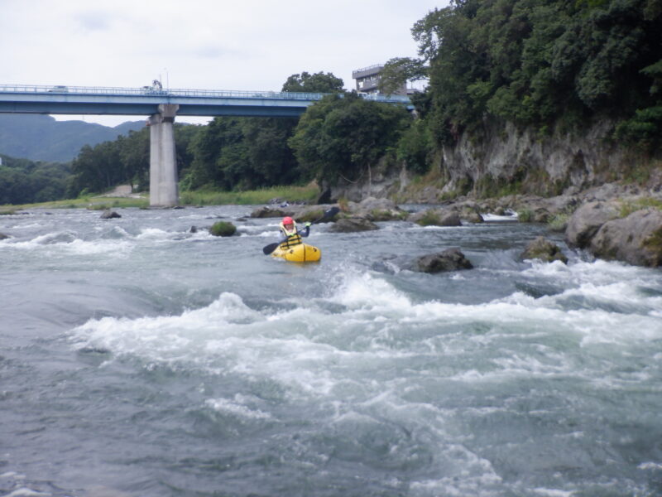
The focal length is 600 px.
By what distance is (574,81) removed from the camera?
941 inches

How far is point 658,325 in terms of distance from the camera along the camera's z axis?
23.9ft

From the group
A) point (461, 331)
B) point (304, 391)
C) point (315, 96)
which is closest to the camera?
point (304, 391)

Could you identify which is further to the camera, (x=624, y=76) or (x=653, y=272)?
(x=624, y=76)

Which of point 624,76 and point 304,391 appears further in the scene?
point 624,76

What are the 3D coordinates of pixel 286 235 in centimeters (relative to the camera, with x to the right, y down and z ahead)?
(-101, -29, 1366)

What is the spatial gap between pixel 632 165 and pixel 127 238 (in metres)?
19.1

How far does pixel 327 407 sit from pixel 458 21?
30498mm

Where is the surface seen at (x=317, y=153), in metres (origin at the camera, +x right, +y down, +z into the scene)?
(-1.09, -7.58, 48.16)

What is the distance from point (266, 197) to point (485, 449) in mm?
50864

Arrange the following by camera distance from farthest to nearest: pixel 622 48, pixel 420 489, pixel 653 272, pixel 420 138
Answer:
pixel 420 138 → pixel 622 48 → pixel 653 272 → pixel 420 489

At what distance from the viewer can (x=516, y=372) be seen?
574 cm

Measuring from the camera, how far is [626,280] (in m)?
10.1

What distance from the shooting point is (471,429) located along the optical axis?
4566 millimetres

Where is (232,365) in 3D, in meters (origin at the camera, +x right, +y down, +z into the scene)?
(-0.99, 1.18, 6.05)

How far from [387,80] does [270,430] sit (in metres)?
37.2

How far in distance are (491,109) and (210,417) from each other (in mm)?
27249

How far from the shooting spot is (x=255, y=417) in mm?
4812

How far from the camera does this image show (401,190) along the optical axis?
45188 mm

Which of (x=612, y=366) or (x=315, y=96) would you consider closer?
(x=612, y=366)

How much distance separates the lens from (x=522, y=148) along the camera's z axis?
3016 cm

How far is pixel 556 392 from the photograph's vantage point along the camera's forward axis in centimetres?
522

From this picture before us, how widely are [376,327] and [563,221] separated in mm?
12758
